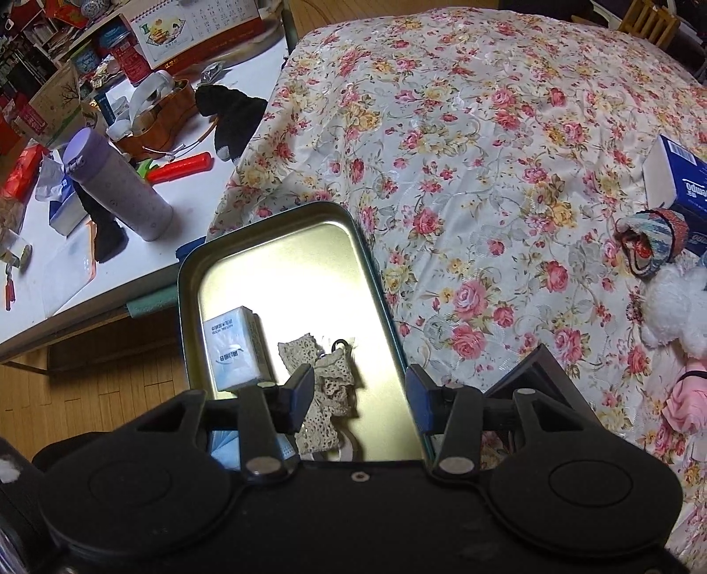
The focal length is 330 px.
**Question:** Could you work out the distance between the tissue pack at column 233, row 348 and the point at column 567, row 226, in inches? If something is missing from the image, reply 'N/A'.
**Answer:** About 12.4 in

